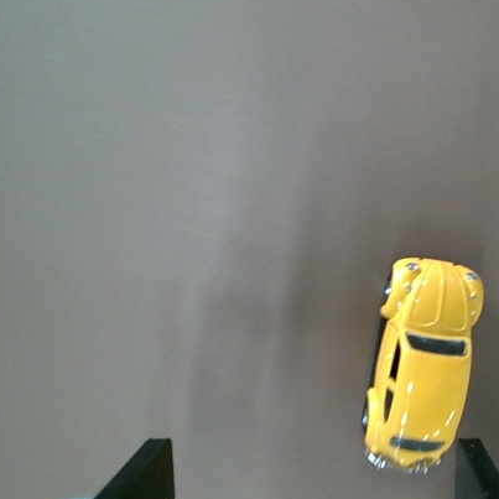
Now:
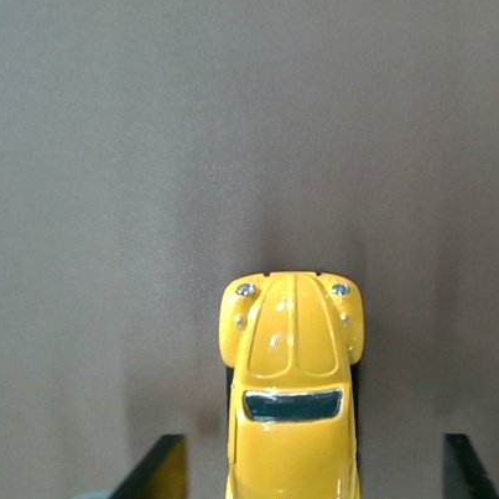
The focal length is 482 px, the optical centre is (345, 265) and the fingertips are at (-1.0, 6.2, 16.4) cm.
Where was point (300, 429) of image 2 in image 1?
[440, 360]
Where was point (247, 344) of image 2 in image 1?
[410, 302]
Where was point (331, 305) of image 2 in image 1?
[466, 286]
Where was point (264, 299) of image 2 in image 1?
[424, 275]
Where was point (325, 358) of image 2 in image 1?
[458, 319]
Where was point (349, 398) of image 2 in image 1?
[470, 347]
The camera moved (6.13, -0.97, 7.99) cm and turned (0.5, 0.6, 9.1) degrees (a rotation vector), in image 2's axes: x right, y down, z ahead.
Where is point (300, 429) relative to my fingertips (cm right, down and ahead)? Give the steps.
Same point in image 1: (440, 360)
Lens distortion: small
Corrected for the turn = (440, 360) rotated by (-0.5, -0.6, -9.1) degrees = (449, 348)
Shift in x = 449 - 300 = 149 px
Pixels from centre = 449 - 345 = 104 px
Depth = (focal length · move right - pixels from centre · move ahead) / shift = (482 · 6.13 - 104 · 7.99) / 149 = (2954.66 - 830.96) / 149 = 2123.7 / 149 = 14.3 cm
Right of the camera = (x - centre x) · depth / focal length = (300 - 345) · 14.3 / 482 = -1.3 cm
Down from the camera = (y - centre y) · depth / focal length = (429 - 265) · 14.3 / 482 = 4.9 cm
Offset = (right, down, depth) - fingertips = (-1.3, 4.9, 14.3) - (-1.0, 6.2, 16.4) = (-0.3, -1.3, -2.1) cm
Between the fingers? maybe
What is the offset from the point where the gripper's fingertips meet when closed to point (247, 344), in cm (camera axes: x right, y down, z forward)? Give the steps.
Same point in image 1: (410, 302)
Lens distortion: small
Corrected for the turn = (410, 302) rotated by (-0.5, -0.6, -9.1) degrees = (410, 296)
Shift in x = 410 - 247 = 163 px
Pixels from centre = 410 - 345 = 65 px
Depth = (focal length · move right - pixels from centre · move ahead) / shift = (482 · 6.13 - 65 · 7.99) / 163 = (2954.66 - 519.35) / 163 = 2435.31 / 163 = 14.9 cm
Right of the camera = (x - centre x) · depth / focal length = (247 - 345) · 14.9 / 482 = -3.0 cm
Down from the camera = (y - centre y) · depth / focal length = (344 - 265) · 14.9 / 482 = 2.4 cm
Offset = (right, down, depth) - fingertips = (-3.0, 2.4, 14.9) - (-1.0, 6.2, 16.4) = (-2.0, -3.8, -1.5) cm
Between the fingers? no
